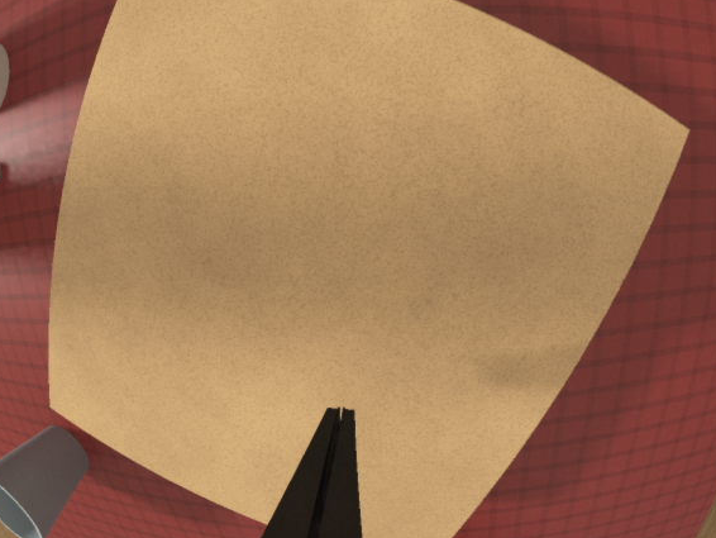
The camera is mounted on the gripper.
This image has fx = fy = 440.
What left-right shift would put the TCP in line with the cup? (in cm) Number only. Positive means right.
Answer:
-22.3
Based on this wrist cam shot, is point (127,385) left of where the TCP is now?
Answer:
Yes.
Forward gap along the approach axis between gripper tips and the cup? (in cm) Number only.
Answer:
3.8
